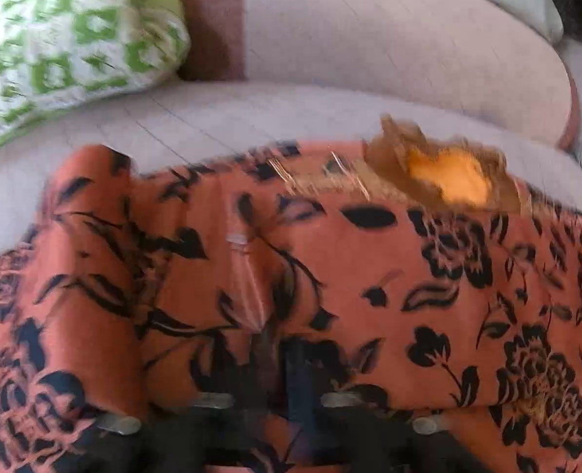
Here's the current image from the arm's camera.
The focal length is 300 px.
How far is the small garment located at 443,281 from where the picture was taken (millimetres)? 162 mm
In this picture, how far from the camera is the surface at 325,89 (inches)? 13.8 in
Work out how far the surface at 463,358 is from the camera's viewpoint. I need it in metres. 0.135 m
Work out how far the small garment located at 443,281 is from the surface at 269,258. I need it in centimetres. 10.4 cm
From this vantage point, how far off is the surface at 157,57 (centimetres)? 22.9 cm
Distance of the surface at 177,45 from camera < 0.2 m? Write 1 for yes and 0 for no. 0
